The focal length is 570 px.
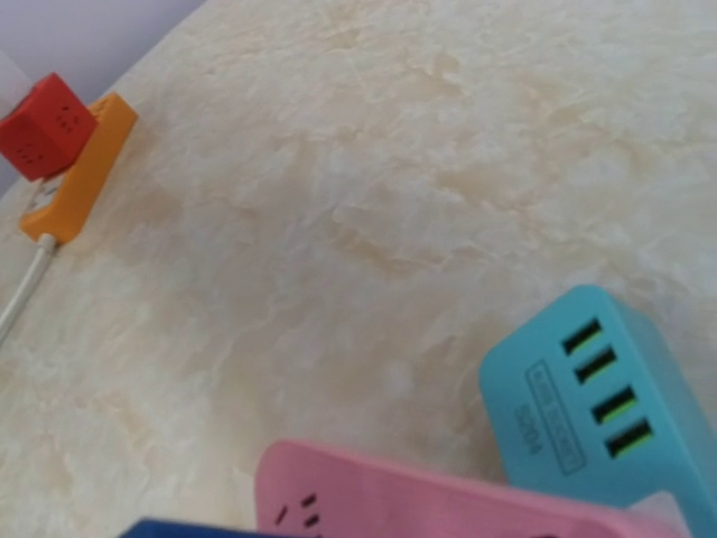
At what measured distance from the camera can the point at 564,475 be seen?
13.5cm

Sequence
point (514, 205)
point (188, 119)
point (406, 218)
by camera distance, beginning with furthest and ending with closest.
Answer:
point (188, 119) > point (406, 218) > point (514, 205)

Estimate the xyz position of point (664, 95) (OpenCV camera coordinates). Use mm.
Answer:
(143, -80, 236)

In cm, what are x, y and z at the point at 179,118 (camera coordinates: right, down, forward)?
(-14.6, -12.7, 46.1)

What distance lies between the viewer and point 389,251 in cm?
25.9

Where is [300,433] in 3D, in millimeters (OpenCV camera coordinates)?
(-21, 66, 224)

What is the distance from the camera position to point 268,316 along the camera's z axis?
0.887 feet

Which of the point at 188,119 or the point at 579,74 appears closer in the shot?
the point at 579,74

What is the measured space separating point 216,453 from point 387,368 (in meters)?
0.083

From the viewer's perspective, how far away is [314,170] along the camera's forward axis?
1.059 ft

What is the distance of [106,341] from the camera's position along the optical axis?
321mm

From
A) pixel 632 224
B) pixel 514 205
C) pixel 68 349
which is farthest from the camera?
pixel 68 349

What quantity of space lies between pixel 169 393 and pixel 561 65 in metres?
0.261

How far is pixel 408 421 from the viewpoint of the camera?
20.4cm

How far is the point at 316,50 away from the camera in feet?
1.371

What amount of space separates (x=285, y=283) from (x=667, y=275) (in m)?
0.171

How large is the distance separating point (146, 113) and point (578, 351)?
1.541 ft

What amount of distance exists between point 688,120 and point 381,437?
0.609 ft

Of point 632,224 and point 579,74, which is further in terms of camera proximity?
point 579,74

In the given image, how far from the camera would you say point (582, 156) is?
0.239 meters

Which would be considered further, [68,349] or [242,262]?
[68,349]

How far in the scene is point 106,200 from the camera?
43.6 centimetres

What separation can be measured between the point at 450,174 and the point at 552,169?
0.050m
